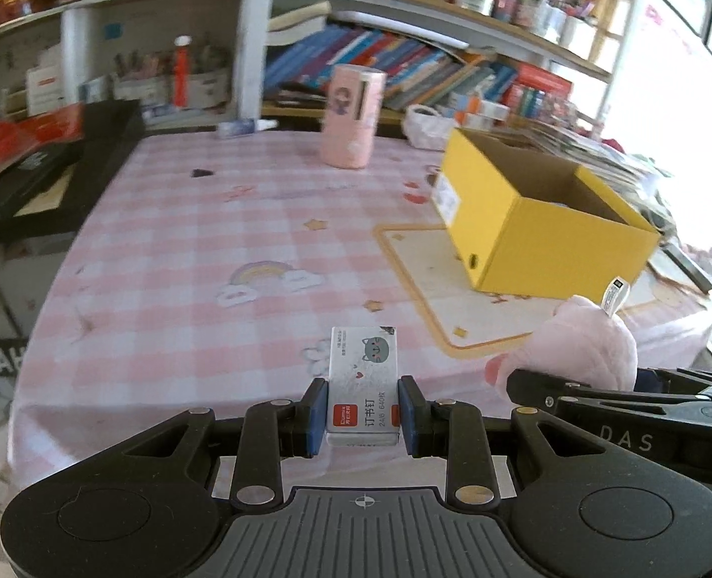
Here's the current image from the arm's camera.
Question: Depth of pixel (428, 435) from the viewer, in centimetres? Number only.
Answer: 9.3

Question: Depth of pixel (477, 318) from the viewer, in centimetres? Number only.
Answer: 35.3

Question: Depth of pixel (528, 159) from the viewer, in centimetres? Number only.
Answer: 49.2

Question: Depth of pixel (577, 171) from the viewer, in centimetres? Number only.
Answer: 50.8

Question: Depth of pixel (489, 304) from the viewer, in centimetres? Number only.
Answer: 37.3

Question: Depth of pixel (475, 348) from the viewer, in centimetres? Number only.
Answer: 32.1

